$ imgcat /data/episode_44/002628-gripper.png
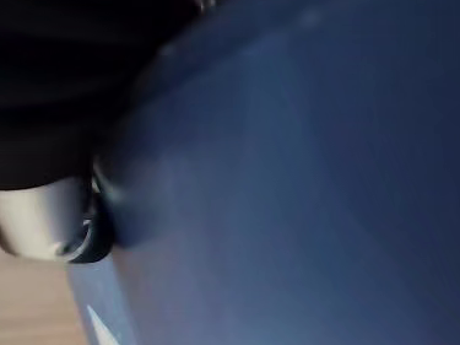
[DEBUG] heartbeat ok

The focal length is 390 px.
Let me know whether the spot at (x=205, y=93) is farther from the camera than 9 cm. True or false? False.
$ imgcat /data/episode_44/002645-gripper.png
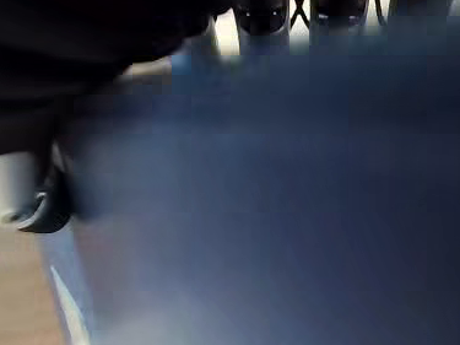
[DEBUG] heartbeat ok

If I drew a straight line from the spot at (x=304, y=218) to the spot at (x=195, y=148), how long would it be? 2.4 cm.
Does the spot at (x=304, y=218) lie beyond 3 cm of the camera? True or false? True.
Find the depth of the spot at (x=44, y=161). 9.1 cm.
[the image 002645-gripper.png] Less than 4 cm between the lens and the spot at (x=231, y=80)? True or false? False.
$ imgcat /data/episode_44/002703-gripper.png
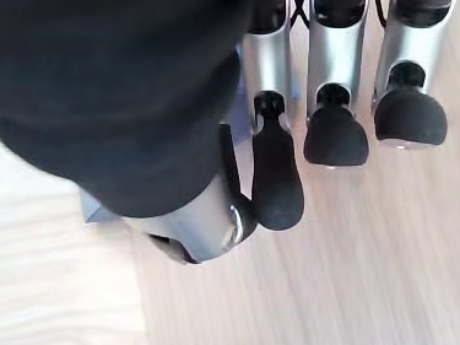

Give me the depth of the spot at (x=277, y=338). 24.5 cm.
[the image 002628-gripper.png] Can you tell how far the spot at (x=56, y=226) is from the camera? 9.4 cm.
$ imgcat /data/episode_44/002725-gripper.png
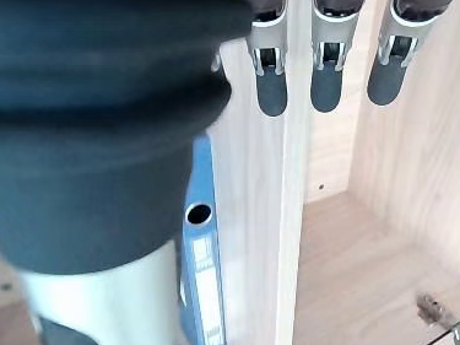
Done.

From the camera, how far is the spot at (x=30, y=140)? 5.6 cm.
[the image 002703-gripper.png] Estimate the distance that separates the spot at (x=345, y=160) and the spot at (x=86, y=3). 9.3 cm.
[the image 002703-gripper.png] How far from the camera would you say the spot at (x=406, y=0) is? 11.3 cm.
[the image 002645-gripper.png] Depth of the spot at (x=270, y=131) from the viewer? 6.1 cm.
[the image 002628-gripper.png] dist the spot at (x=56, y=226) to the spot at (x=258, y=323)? 5.9 cm.
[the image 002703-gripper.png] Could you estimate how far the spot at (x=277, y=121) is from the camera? 14.3 cm.
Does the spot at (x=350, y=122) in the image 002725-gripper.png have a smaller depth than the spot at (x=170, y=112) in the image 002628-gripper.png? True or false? False.
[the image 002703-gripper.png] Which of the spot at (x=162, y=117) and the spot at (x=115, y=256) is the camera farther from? The spot at (x=115, y=256).
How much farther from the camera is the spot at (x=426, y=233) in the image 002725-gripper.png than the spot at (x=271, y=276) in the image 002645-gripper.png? 45.6 cm.
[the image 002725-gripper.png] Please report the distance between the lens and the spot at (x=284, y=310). 26.0 cm.
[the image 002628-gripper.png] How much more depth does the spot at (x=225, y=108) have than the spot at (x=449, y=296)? 2.1 cm.
